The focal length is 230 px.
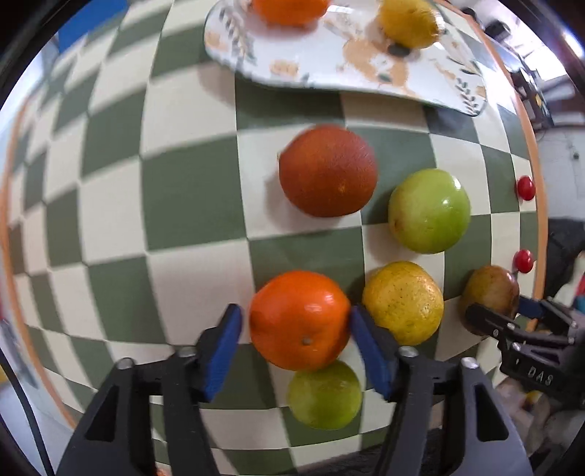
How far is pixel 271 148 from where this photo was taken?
145 millimetres

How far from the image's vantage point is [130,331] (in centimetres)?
14.9

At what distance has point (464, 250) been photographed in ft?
0.55

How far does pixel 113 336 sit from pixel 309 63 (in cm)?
29.2

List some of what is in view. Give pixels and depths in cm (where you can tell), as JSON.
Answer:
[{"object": "small lime", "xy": [325, 394], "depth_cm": 12.3}, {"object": "orange fruit", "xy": [288, 11]}, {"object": "green apple", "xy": [430, 216], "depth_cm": 11.0}, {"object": "patterned plate", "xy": [329, 66], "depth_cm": 13.3}, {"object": "dark red-orange fruit", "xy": [327, 170], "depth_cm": 9.9}, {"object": "yellow-orange citrus", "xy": [402, 301], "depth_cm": 11.5}]

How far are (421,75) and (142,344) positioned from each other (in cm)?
35.7

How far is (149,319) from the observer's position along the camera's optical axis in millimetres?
150

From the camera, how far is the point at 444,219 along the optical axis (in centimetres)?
10.9

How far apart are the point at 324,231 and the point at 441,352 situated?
0.18 metres

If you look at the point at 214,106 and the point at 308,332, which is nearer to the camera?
the point at 308,332

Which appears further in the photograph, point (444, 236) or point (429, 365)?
point (444, 236)

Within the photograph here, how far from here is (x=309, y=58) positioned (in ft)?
0.43

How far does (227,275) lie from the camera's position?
0.15 m

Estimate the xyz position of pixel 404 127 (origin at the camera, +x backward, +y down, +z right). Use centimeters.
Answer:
(-15.2, -10.1, 9.3)

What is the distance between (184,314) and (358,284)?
13.4 cm

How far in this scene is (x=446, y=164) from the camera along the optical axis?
6.23 inches

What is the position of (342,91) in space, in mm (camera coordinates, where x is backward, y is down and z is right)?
(-145, -125, 39)

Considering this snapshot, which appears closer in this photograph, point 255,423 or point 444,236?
point 444,236
